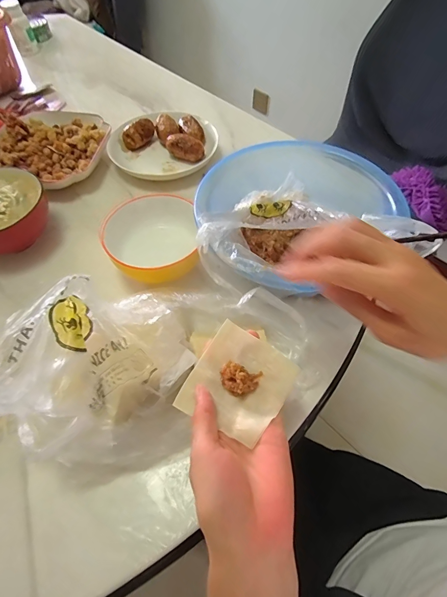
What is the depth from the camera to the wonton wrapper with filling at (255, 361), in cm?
28.6
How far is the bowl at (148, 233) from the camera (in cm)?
44.0
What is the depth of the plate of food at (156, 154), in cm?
59.3
